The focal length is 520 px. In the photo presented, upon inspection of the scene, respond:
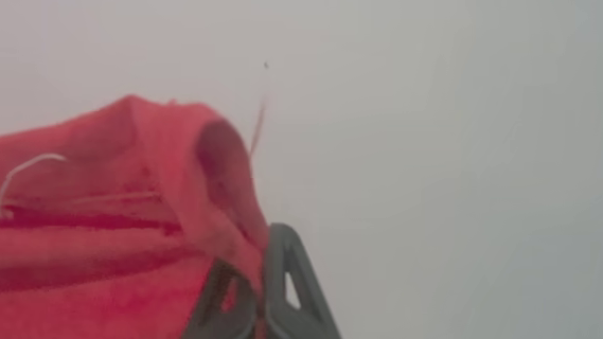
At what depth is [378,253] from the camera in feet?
1.137

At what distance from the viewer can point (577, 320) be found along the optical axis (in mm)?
376

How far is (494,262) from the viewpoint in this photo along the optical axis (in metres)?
0.356

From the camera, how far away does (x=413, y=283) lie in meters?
0.356

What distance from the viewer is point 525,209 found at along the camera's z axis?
1.143 ft

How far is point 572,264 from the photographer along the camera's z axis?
361mm

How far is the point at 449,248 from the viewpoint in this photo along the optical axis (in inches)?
13.81

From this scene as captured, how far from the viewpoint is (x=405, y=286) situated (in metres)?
0.357
